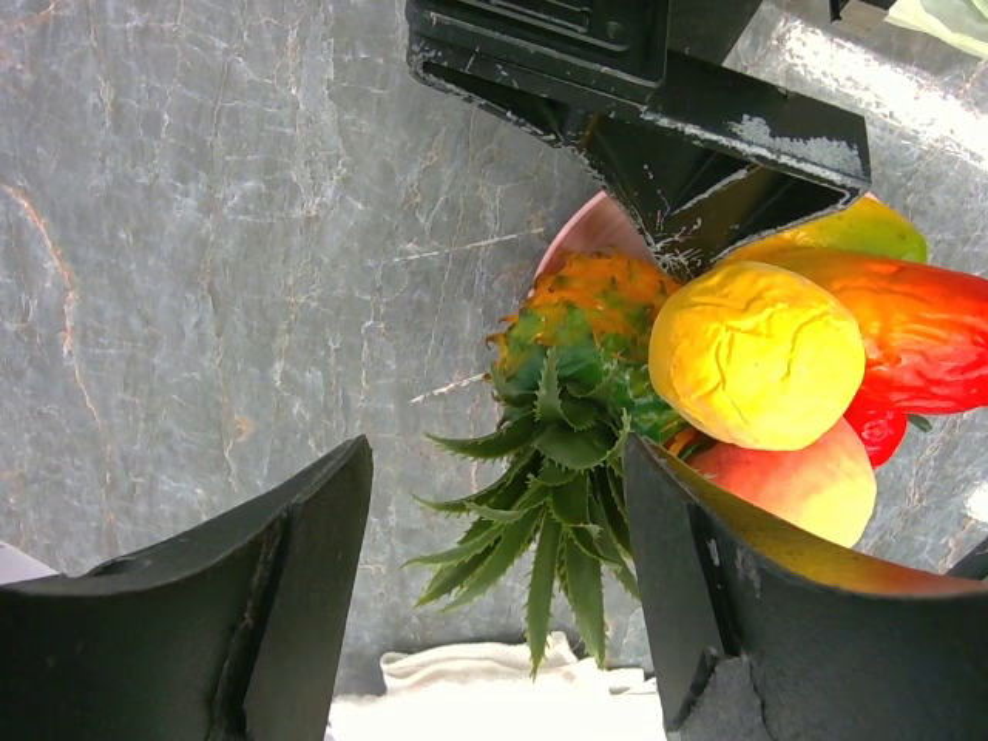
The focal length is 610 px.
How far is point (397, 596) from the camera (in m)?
0.46
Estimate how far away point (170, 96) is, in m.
0.35
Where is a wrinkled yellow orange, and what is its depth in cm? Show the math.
Position in the image: (757, 354)
Opposite edges: (670, 298), (842, 413)
Span in the image = sqrt((842 - 670)^2 + (413 - 298)^2) = 207 px
Physical span: about 6.1 cm
Depth = focal length * physical span / span in the image = 610 * 6.1 / 207 = 18.0 cm
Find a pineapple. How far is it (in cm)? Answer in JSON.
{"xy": [567, 517], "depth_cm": 18.4}
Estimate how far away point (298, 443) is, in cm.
43.1
